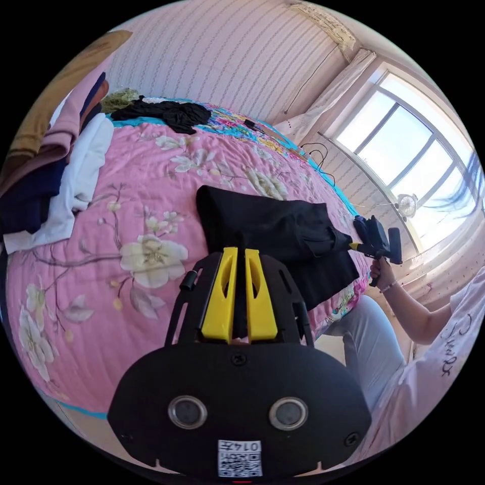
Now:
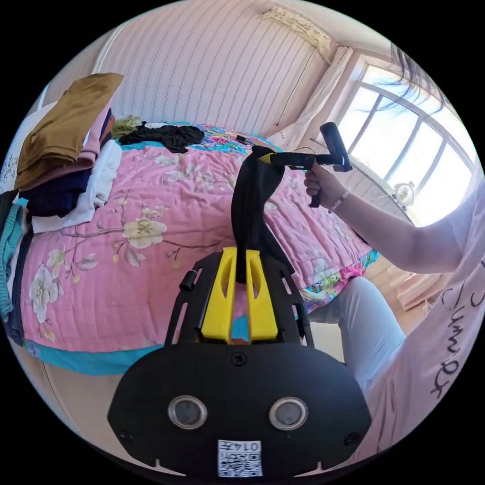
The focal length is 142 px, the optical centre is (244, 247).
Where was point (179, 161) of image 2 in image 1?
[186, 145]
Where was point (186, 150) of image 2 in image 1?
[194, 131]
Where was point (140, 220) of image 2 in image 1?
[145, 239]
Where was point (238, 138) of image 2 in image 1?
[246, 122]
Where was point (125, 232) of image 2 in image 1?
[124, 260]
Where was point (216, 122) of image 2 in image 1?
[221, 102]
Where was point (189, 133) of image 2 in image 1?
[194, 111]
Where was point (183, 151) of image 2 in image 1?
[190, 132]
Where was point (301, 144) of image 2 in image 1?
[308, 136]
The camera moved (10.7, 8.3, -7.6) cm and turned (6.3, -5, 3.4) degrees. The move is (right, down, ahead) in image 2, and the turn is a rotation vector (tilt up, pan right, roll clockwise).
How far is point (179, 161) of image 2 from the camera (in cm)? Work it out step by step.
In image 1: (186, 145)
Lens distortion: too large to triangulate
Depth by eye ≈ 53.0 cm
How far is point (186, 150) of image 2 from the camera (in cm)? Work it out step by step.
In image 1: (194, 131)
Lens distortion: too large to triangulate
Depth by eye ≈ 59.6 cm
